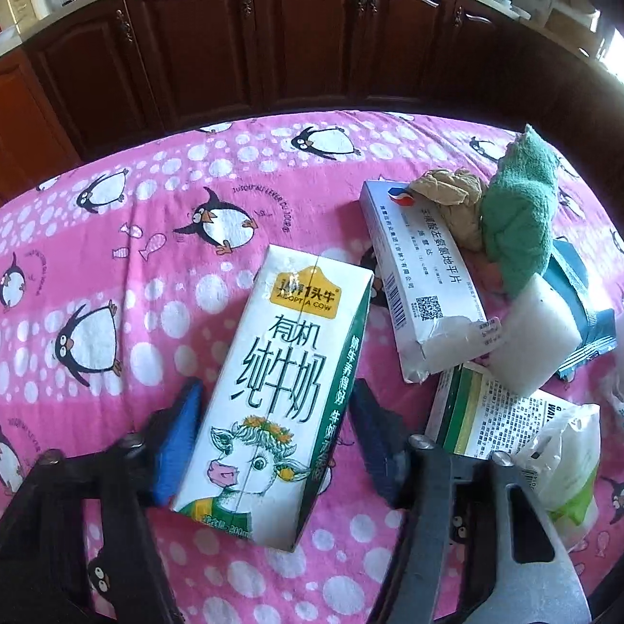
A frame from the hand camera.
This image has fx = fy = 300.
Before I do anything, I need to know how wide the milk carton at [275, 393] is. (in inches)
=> around 2 in
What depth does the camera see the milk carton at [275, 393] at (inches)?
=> around 4 in
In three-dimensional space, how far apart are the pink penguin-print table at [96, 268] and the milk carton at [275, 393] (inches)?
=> around 6 in
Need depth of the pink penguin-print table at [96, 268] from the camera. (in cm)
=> around 17 cm
